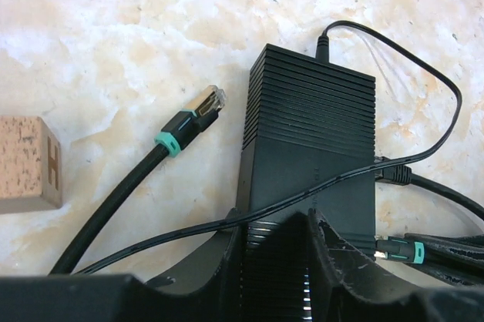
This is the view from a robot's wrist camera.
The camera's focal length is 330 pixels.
the small connector located at column 191, row 121 separation from fingertips ... 60 mm.
TCP lateral offset to the wooden block ... 92 mm to the left.
